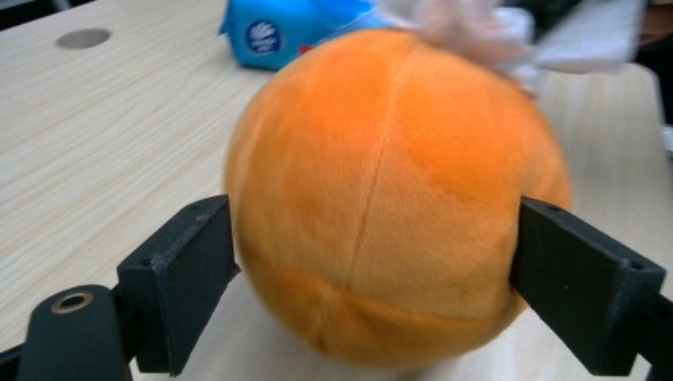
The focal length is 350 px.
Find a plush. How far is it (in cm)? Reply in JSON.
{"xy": [394, 146], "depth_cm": 8.6}
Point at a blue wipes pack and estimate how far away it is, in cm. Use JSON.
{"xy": [273, 29], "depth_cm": 27.9}
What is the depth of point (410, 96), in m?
0.089
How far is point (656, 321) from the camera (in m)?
0.062
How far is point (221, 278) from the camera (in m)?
0.087
